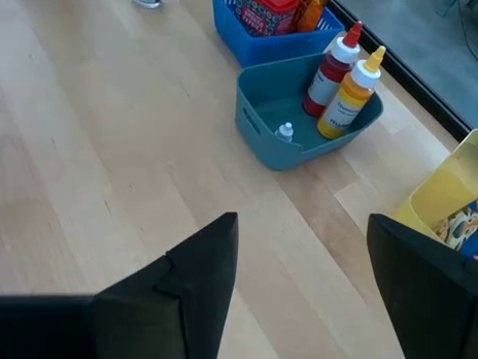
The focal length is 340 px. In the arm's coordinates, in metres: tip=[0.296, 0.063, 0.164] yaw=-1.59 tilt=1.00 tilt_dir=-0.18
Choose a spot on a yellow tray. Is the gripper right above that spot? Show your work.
Yellow tray: pixel (432, 199)
Going straight down, the gripper lands at: (229, 331)
Offset right in the image ≈ 0.229 m
Offset up in the image ≈ 0.155 m
Image right, in the arm's axes = (cos(yaw), sin(yaw)) = (cos(-1.59), sin(-1.59)) = (-0.019, -1.000)
Image up, in the arm's axes = (-sin(yaw), cos(yaw)) = (1.000, -0.019)
Move = offset right * image right + offset up * image up = 0.229 * (-0.019, -1.000) + 0.155 * (1.000, -0.019) = (0.151, -0.232) m
New position = tip + move = (0.296, 0.063) + (0.151, -0.232) = (0.447, -0.169) m
Length of the move = sqrt(0.151^2 + (-0.232)^2) = 0.277 m
Lined up (within 0.02 m)? 0.277 >= 0.02, so no
